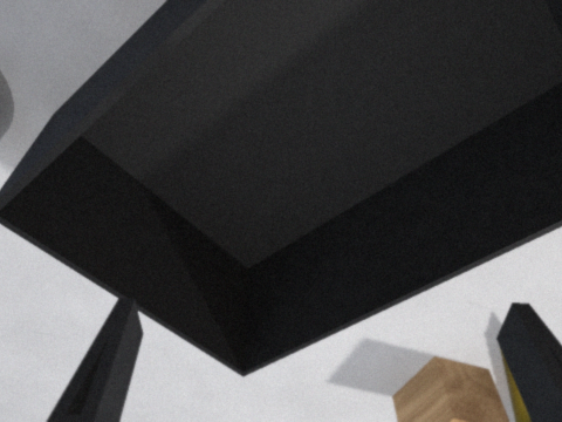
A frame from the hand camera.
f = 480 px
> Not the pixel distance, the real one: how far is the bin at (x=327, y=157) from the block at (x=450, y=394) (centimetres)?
The distance from the bin at (x=327, y=157) to the block at (x=450, y=394) is 16.6 cm.
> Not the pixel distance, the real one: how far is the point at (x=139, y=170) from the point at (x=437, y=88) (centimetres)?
The distance from the point at (x=139, y=170) to the point at (x=437, y=88) is 12.0 cm.
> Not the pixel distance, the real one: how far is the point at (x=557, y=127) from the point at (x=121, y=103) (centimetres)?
The distance from the point at (x=557, y=127) to the point at (x=121, y=103) is 15.4 cm.
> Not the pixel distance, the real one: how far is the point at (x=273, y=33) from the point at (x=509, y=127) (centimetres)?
The distance from the point at (x=273, y=33) to the point at (x=509, y=127) is 9.3 cm.
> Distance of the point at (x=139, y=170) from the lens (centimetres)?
In camera coordinates, the point at (x=139, y=170) has a depth of 19.7 cm.
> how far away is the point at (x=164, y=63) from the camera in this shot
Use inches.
Along the camera's viewing axis, the point at (x=164, y=63) is 6.6 in out.
